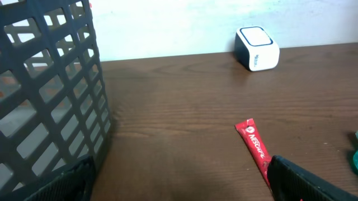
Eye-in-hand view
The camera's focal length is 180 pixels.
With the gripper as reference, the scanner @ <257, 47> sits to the right.
